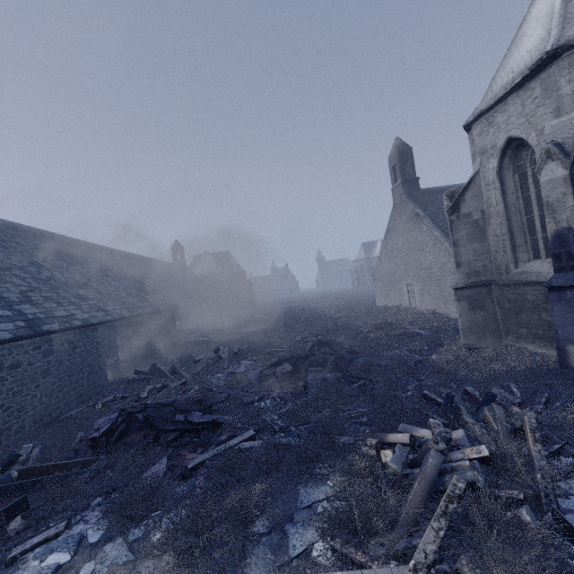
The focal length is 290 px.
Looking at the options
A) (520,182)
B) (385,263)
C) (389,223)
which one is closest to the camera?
(520,182)

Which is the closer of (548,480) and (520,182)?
(548,480)

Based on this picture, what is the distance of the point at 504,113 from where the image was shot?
8117 millimetres

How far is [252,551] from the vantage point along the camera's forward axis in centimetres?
343

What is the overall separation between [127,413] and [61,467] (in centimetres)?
153

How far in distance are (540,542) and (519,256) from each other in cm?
797

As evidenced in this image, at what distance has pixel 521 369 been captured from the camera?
262 inches

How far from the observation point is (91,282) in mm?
15508

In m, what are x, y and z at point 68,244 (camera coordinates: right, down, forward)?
(-15.25, -2.98, 20.05)

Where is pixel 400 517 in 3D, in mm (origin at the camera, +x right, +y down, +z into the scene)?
(1307, 2650, 3307)

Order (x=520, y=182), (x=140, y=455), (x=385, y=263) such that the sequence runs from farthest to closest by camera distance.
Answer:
(x=385, y=263)
(x=520, y=182)
(x=140, y=455)

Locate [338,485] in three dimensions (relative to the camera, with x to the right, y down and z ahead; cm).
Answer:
(75, 289, 417)

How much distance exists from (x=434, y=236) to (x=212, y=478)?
1751 centimetres

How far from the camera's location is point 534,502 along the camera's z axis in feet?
10.5

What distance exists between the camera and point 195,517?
3789mm

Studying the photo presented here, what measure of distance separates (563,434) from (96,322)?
47.5 feet

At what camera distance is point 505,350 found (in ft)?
28.0

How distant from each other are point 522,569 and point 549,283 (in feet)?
19.3

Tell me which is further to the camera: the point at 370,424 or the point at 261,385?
the point at 261,385

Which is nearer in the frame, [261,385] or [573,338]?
[573,338]

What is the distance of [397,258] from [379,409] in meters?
19.3

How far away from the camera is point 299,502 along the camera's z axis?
410 centimetres

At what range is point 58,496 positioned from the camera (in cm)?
457
